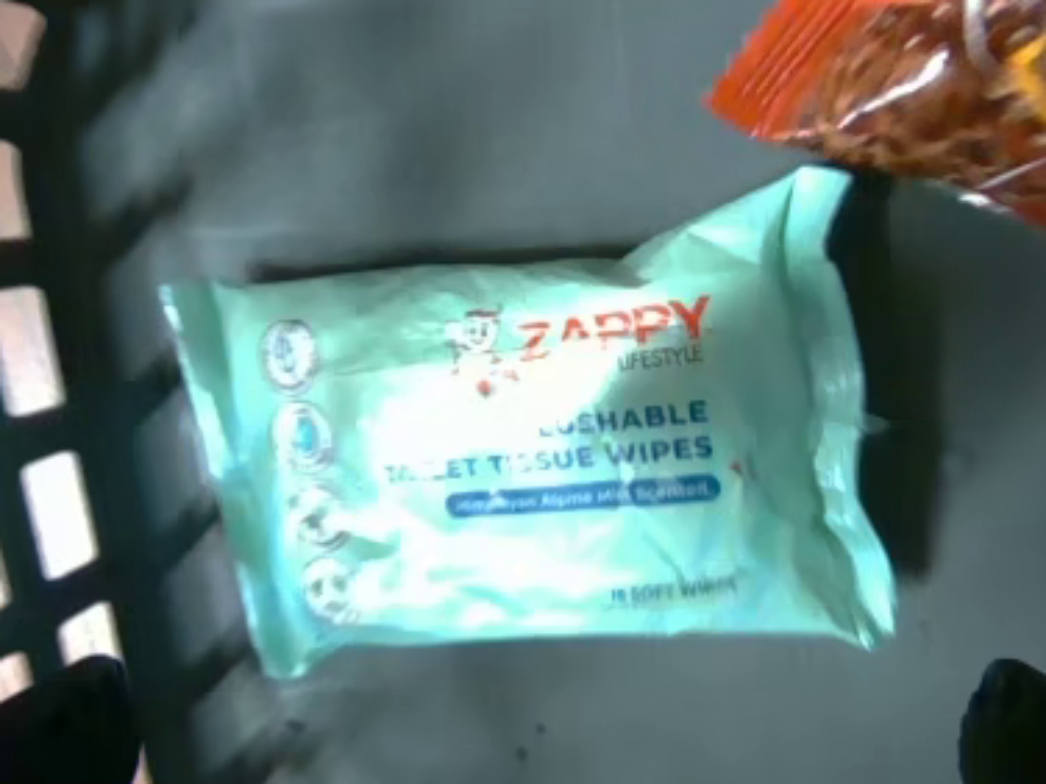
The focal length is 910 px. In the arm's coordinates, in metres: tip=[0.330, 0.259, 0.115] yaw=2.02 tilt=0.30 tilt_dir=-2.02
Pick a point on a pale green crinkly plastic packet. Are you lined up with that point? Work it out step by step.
Pale green crinkly plastic packet: pixel (529, 448)
Where the gripper would land: (603, 512)
Offset right in the picture: about -0.013 m
Offset up in the picture: about 0.010 m
Picture right, in the arm's axes = (cos(yaw), sin(yaw)) = (cos(2.02), sin(2.02)) = (-0.434, 0.901)
Picture up, in the arm's axes = (-sin(yaw), cos(yaw)) = (-0.901, -0.434)
Move = offset right * picture right + offset up * picture up = -0.013 * (-0.434, 0.901) + 0.010 * (-0.901, -0.434) = (-0.003, -0.016) m
Goal = tip + move = (0.330, 0.259) + (-0.003, -0.016) = (0.327, 0.243) m
Distance to move = sqrt((-0.003)^2 + (-0.016)^2) = 0.016 m
Lined up (within 0.02 m)? 0.016 < 0.02, so yes
